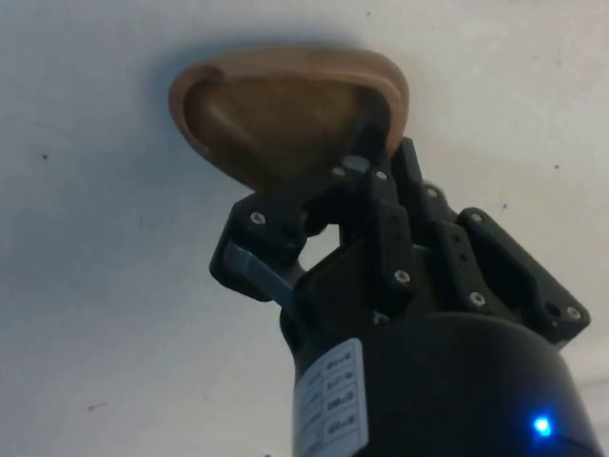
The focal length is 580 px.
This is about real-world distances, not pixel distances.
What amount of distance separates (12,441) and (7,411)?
4.1 cm

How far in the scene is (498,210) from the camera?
0.332 meters

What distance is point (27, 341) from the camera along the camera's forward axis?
365 millimetres

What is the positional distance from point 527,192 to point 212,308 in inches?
7.85

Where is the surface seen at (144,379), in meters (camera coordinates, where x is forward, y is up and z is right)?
(0.407, -0.098, -0.114)

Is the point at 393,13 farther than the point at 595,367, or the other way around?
the point at 595,367

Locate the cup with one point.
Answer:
(276, 114)

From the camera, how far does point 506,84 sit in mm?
276

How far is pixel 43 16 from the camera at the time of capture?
0.231 m

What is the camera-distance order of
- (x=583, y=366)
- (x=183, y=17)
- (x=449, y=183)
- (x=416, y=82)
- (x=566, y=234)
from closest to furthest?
(x=183, y=17)
(x=416, y=82)
(x=449, y=183)
(x=566, y=234)
(x=583, y=366)

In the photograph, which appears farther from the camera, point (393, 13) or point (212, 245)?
point (212, 245)

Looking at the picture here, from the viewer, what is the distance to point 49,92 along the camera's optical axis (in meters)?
0.253

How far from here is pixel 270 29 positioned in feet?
0.805

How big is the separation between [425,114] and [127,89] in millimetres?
140

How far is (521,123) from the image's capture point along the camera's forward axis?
0.959 ft

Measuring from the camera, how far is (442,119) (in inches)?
11.25

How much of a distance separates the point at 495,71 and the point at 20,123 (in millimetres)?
218

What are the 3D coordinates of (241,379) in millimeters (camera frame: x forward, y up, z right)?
(421, -102, -47)
